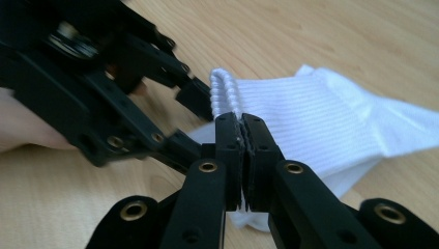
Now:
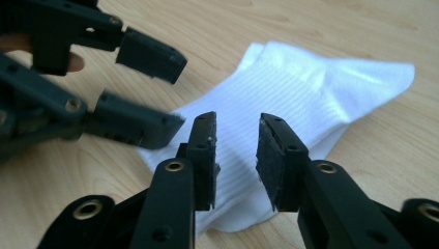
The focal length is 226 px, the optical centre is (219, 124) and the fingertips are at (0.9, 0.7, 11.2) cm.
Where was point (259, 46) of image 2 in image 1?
[309, 68]
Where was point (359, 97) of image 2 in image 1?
[403, 137]
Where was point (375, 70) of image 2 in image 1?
[420, 117]
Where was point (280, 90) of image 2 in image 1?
[329, 110]
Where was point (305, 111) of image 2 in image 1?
[348, 134]
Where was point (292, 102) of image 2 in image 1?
[337, 122]
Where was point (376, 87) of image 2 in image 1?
[420, 133]
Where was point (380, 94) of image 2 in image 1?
[423, 140]
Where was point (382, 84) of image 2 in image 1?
[425, 132]
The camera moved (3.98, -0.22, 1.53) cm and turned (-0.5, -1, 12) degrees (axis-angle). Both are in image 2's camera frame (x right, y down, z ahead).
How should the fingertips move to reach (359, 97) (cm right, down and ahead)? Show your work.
In image 1: (403, 137)
Lens distortion: small
Corrected for the turn = (403, 137) rotated by (0.5, 1, -12) degrees = (408, 96)
Parallax in x = 408 − 359 = 49 px
Pixels from centre = 408 − 219 = 189 px
Depth = (focal length × move right − pixels from centre × move ahead) ÷ parallax = (226 × 3.98 − 189 × 1.53) ÷ 49 = (899.48 − 289.17) ÷ 49 = 610.31 ÷ 49 = 12.5 cm
Right of the camera = (x − centre x) × depth ÷ focal length = (359 − 219) × 12.5 ÷ 226 = 7.7 cm
Down from the camera = (y − centre y) × depth ÷ focal length = (97 − 124) × 12.5 ÷ 226 = -1.5 cm
From the fingertips = (right, down, depth) − fingertips = (7.7, -1.5, 12.5) − (0.9, 0.7, 11.2) = (6.8, -2.2, 1.3) cm
Is that point where the fingertips would close? no
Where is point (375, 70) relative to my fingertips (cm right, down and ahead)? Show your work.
In image 1: (420, 117)
Lens distortion: small
Corrected for the turn = (420, 117) rotated by (0.5, 1, -12) degrees = (421, 72)
Parallax in x = 421 − 375 = 46 px
Pixels from centre = 421 − 219 = 202 px
Depth = (focal length × move right − pixels from centre × move ahead) ÷ parallax = (226 × 3.98 − 202 × 1.53) ÷ 46 = (899.48 − 309.06) ÷ 46 = 590.42 ÷ 46 = 12.8 cm
Right of the camera ≈ 9.0 cm
Down from the camera ≈ -3.1 cm
From the fingertips = (right, down, depth) − fingertips = (9.0, -3.1, 12.8) − (0.9, 0.7, 11.2) = (8.1, -3.8, 1.6) cm
Is that point where the fingertips would close? no
